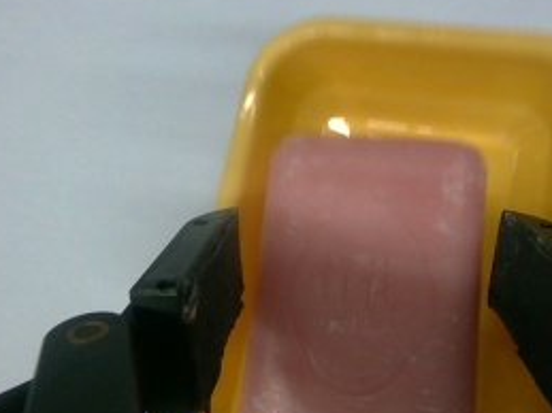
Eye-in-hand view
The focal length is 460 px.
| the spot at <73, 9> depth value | 7.7 in |
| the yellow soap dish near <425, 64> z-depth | 4.7 in |
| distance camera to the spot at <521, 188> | 4.8 in |
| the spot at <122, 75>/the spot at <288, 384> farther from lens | The spot at <122, 75> |
